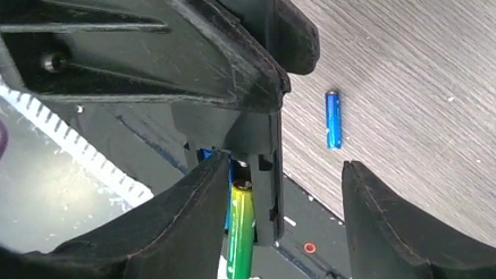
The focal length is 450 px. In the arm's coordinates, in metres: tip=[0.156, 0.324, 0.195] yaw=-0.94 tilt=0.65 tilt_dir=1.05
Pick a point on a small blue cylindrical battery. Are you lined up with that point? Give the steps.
Small blue cylindrical battery: pixel (334, 136)
Going straight down, the gripper lands at: (288, 161)
Gap right in the image ≈ -0.015 m, ignoring height (the point only appears right of the landing spot because of the viewpoint)
Gap up in the image ≈ -0.048 m, ignoring height (the point only appears above the landing spot because of the viewpoint)
Image right, in the arm's axes = (cos(yaw), sin(yaw)) = (cos(-0.94), sin(-0.94)) = (0.590, -0.808)
Image up, in the arm's axes = (-sin(yaw), cos(yaw)) = (0.808, 0.590)
Move = gap right × image right + gap up × image up = -0.015 × (0.590, -0.808) + (-0.048) × (0.808, 0.590) = (-0.048, -0.016) m
New position = tip + move = (0.156, 0.324) + (-0.048, -0.016) = (0.108, 0.308) m
Length of the move = √((-0.048)² + (-0.016)²) = 0.051 m
Lined up (within 0.02 m)? 0.051 ≥ 0.02, so no
